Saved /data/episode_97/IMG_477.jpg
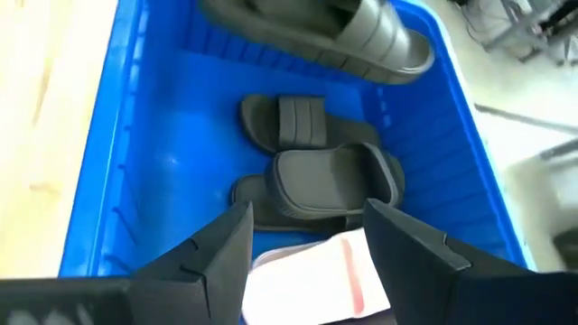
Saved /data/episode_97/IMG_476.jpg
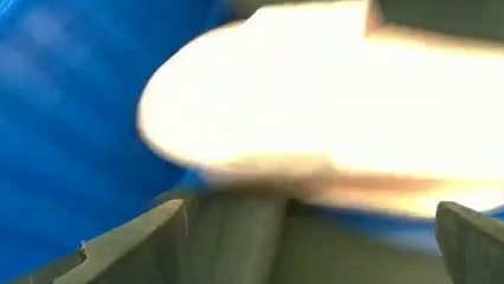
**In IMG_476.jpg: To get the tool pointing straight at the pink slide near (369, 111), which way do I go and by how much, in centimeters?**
right by 4.1 cm and up by 0.2 cm

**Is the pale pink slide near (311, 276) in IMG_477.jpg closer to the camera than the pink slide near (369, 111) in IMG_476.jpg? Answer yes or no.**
no

